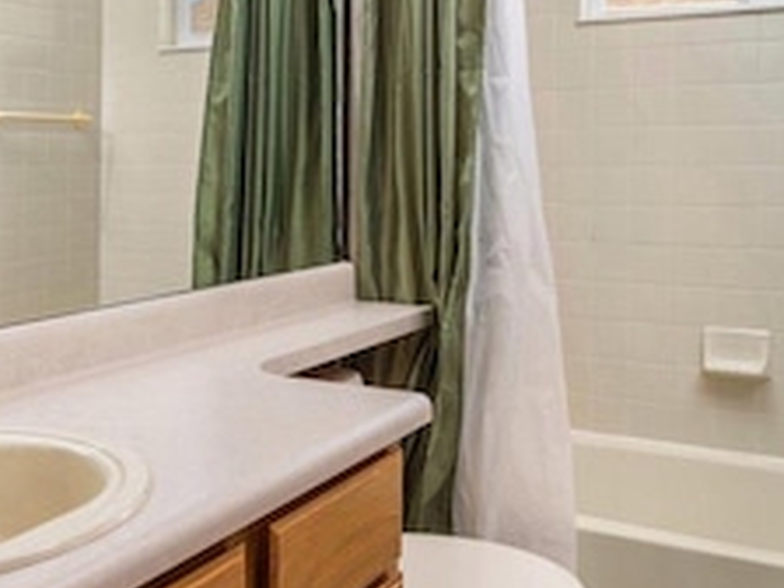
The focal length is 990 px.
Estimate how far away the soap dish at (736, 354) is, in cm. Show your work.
Edges: (700, 354), (771, 354)
True size ≈ 18.9 cm
Size in pixels = 771 - 700 = 71 px
Distance = focal length × true size / size in pixels = 990 × 18.9 / 71 = 263.5 cm
